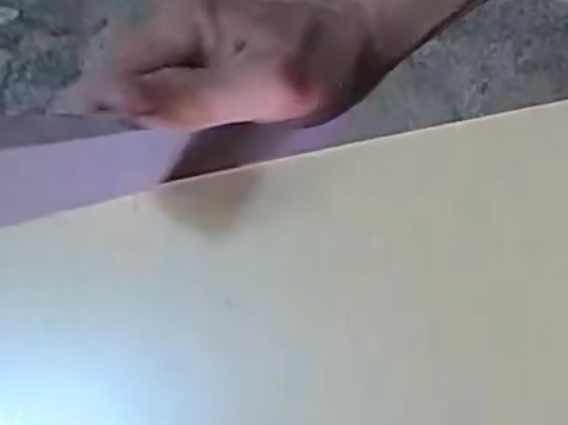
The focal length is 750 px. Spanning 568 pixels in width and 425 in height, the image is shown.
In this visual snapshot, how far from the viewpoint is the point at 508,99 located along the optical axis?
1.15m

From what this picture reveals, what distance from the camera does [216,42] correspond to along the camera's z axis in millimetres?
308

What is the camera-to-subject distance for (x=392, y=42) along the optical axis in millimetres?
332

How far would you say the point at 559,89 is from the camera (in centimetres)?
114.1

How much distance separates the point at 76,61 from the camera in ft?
4.16

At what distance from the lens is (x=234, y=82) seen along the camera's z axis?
0.30 m

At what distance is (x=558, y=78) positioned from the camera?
1.14m

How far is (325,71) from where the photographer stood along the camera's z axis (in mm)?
309
